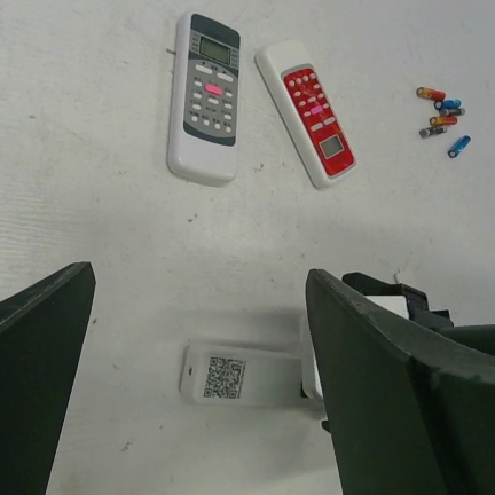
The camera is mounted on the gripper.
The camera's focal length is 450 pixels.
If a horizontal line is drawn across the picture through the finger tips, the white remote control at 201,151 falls above it.
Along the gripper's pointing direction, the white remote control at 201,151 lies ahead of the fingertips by 166 millimetres.
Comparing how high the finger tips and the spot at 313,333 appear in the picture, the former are higher.
